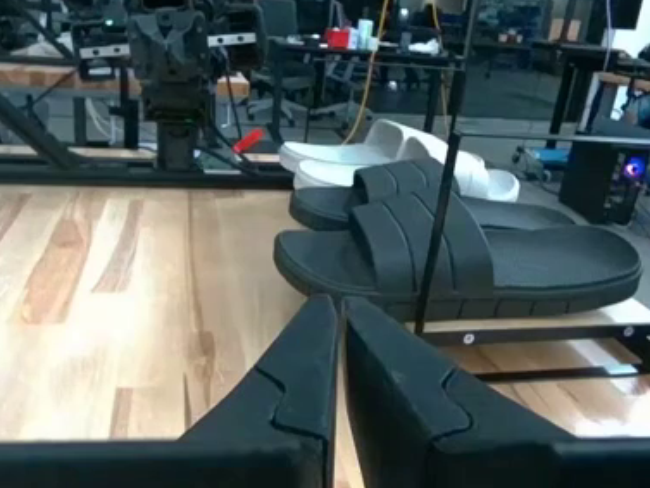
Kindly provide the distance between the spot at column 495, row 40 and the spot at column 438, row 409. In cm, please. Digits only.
524.5
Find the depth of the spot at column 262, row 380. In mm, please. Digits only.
72
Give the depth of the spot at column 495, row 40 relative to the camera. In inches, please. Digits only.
188.6
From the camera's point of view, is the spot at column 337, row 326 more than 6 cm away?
yes
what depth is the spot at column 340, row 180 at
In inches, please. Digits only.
22.9
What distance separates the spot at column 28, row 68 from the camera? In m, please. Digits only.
1.567
